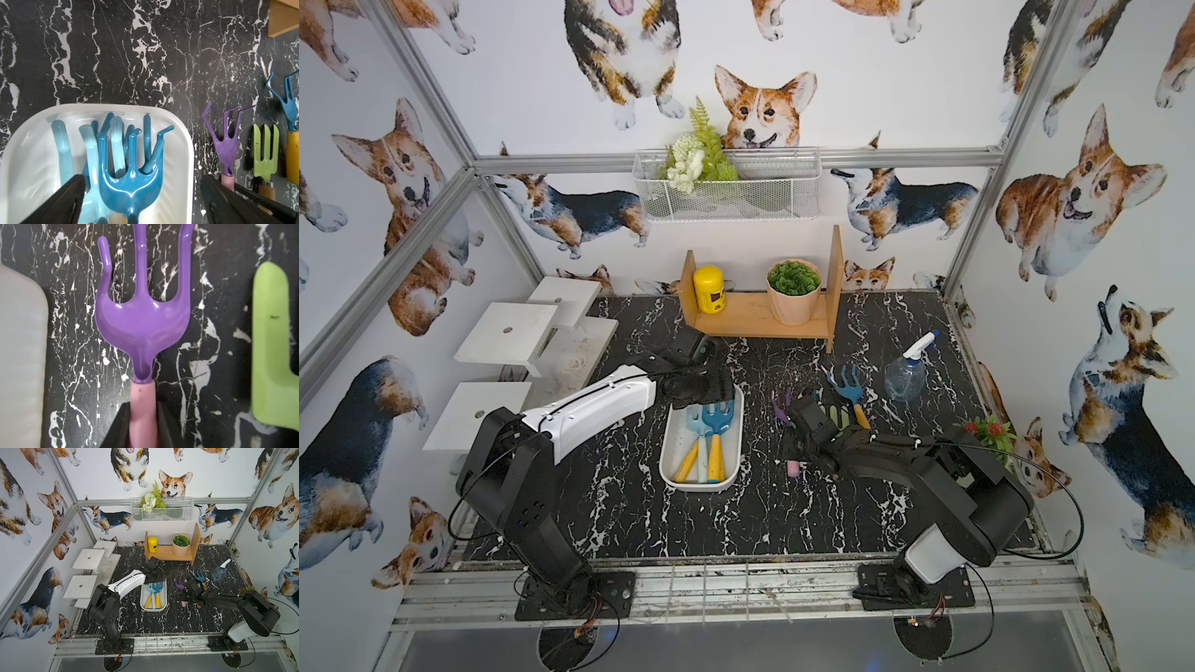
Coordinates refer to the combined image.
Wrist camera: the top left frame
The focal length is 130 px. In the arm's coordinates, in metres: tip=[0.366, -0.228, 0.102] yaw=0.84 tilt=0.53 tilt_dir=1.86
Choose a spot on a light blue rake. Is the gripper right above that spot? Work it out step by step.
Light blue rake: pixel (89, 154)
Where the gripper would land: (132, 159)
Offset right in the picture: about -0.039 m
Offset up in the picture: about 0.008 m
Picture right, in the arm's axes = (cos(yaw), sin(yaw)) = (cos(0.84), sin(0.84)) = (0.667, 0.745)
Picture up, in the arm's axes = (-sin(yaw), cos(yaw)) = (-0.745, 0.667)
Move = offset right * picture right + offset up * picture up = -0.039 * (0.667, 0.745) + 0.008 * (-0.745, 0.667) = (-0.032, -0.024) m
Goal = tip + move = (0.366, -0.228) + (-0.032, -0.024) = (0.334, -0.252) m
Distance to move = sqrt((-0.032)^2 + (-0.024)^2) = 0.040 m
Lined up (within 0.02 m)? 0.040 >= 0.02, so no
